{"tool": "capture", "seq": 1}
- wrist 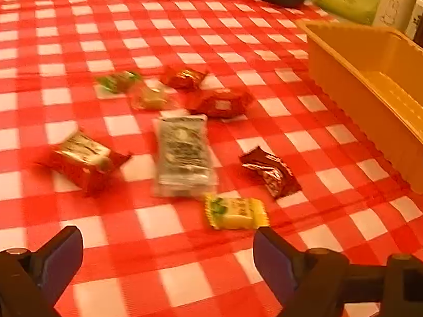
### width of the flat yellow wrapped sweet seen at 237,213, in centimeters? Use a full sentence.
Width-wise, the flat yellow wrapped sweet seen at 237,213 comes in at 2.4cm.

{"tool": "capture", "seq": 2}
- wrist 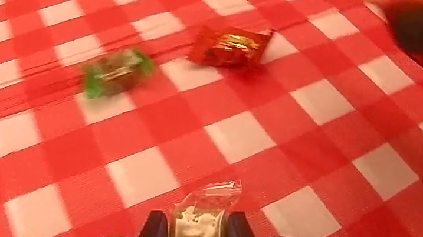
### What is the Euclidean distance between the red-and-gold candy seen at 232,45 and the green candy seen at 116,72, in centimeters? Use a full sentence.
Between the red-and-gold candy seen at 232,45 and the green candy seen at 116,72, the distance is 6.7cm.

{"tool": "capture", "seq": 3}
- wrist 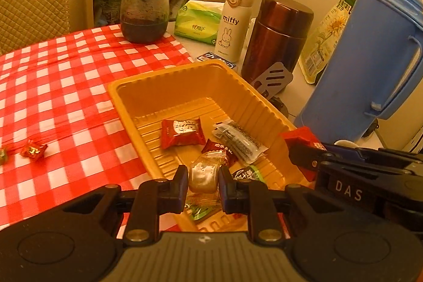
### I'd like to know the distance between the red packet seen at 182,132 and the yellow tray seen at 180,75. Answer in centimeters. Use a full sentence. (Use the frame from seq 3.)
From the red packet seen at 182,132 to the yellow tray seen at 180,75 it is 10.6cm.

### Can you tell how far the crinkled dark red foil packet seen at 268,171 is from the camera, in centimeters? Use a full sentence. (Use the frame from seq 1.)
Looking through the camera, the crinkled dark red foil packet seen at 268,171 is about 30.3cm away.

